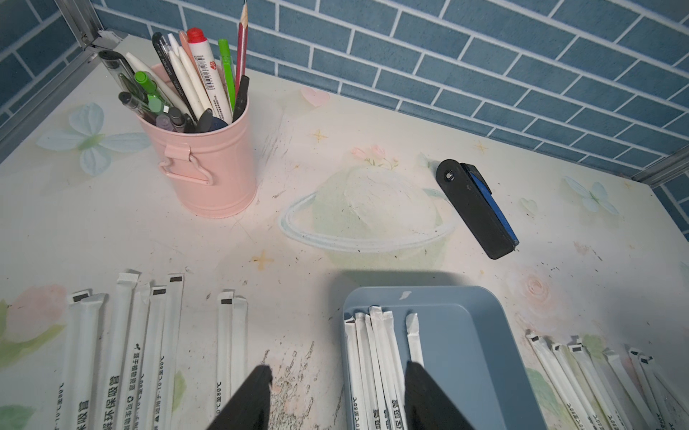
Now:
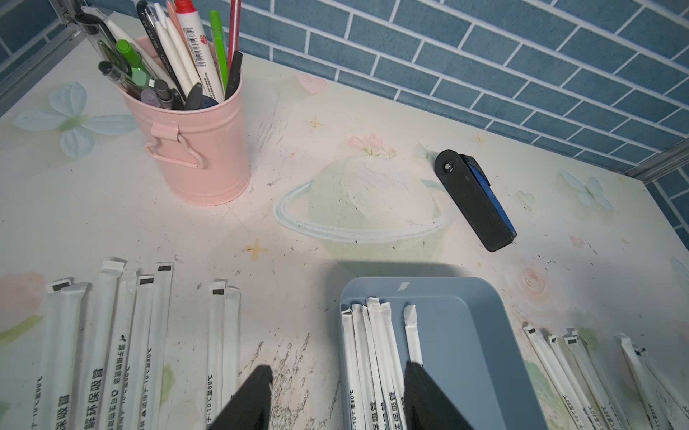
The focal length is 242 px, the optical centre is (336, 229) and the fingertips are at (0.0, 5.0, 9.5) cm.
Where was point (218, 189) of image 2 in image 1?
[226, 202]
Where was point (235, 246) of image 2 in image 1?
[243, 257]
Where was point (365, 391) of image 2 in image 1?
[368, 399]
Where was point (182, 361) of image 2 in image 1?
[192, 368]
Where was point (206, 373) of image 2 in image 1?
[215, 380]
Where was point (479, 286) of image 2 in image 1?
[481, 294]
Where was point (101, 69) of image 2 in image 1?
[121, 99]
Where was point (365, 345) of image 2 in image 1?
[368, 353]
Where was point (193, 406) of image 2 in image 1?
[203, 412]
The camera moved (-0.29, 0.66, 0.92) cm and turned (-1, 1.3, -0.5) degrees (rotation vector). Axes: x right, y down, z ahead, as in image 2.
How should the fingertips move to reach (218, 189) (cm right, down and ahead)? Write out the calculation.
Same point in image 1: (226, 202)
Lens distortion: small
Corrected for the turn = (226, 202) rotated by (1, -1.3, 0.5) degrees = (219, 196)
Shift in y = 196 - 189 = 7 px, too small to triangulate
Estimated depth ≈ 25.8 cm
Right of the camera ≈ -12.6 cm
Down from the camera ≈ -4.1 cm
Offset = (right, down, depth) - fingertips = (-12.6, -4.1, 25.8) - (0.0, 5.0, 9.5) = (-12.6, -9.1, 16.3) cm
If I closed now, would that point be between the fingertips? no
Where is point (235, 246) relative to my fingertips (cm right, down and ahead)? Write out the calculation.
Same point in image 1: (243, 257)
Lens distortion: small
Corrected for the turn = (243, 257) rotated by (1, -1.3, 0.5) degrees = (237, 252)
Shift in y = 252 - 246 = 6 px, too small to triangulate
Estimated depth ≈ 26.2 cm
Right of the camera = (x - centre x) * depth / focal length = (235 - 336) * 26.2 / 242 = -10.9 cm
Down from the camera = (y - centre y) * depth / focal length = (246 - 229) * 26.2 / 242 = 1.8 cm
Offset = (right, down, depth) - fingertips = (-10.9, 1.8, 26.2) - (0.0, 5.0, 9.5) = (-10.9, -3.2, 16.7) cm
If I closed now, would that point be between the fingertips? no
